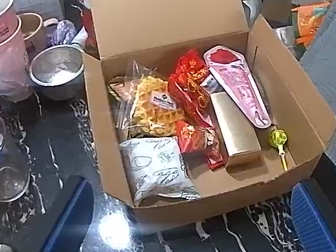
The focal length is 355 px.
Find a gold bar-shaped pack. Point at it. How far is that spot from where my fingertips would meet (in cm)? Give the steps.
Where the fingertips would meet: pixel (188, 180), depth ≈ 13.1 cm
Gold bar-shaped pack: pixel (235, 131), depth ≈ 45.3 cm
Forward = object depth − fingertip depth = 45.3 − 13.1 = 32.2 cm
Right of the fingertips ≈ 6.0 cm
Down from the fingertips ≈ 2.1 cm
Total distance = √(forward² + right² + down²) = √(32.2² + 6.0² + 2.1²) = 32.8 cm
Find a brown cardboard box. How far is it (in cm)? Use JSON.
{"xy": [219, 160], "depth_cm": 46.8}
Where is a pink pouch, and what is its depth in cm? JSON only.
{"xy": [240, 85], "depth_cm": 49.3}
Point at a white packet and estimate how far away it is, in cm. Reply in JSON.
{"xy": [159, 169], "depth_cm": 41.7}
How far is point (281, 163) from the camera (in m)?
0.47
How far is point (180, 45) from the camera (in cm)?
51.6
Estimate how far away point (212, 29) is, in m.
0.52
